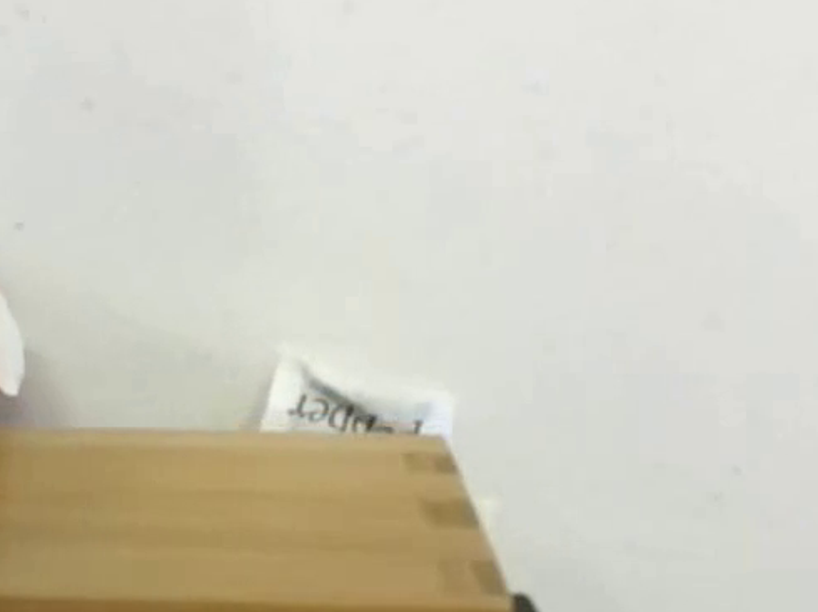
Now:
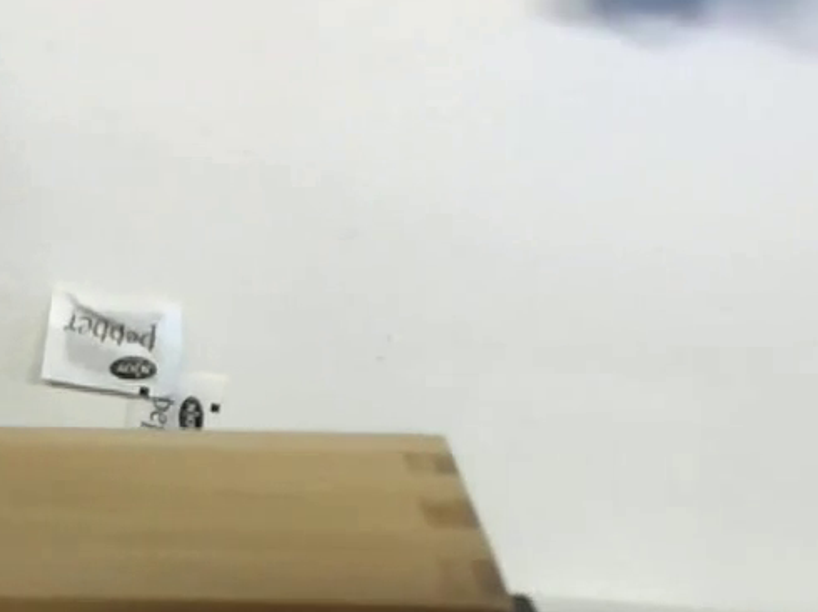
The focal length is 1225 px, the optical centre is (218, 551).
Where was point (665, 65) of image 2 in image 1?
out of view
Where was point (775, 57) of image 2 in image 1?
out of view
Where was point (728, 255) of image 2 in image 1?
out of view
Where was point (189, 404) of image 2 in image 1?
hidden
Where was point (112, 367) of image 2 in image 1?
hidden
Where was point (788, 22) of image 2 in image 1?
out of view
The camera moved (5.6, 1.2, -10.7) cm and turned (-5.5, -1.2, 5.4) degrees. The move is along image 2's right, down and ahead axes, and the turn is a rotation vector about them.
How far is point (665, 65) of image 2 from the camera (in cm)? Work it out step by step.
In image 1: out of view, so can't triangulate
Estimated depth ≈ 30.6 cm
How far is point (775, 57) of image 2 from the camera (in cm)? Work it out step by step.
In image 1: out of view, so can't triangulate
Estimated depth ≈ 30.6 cm
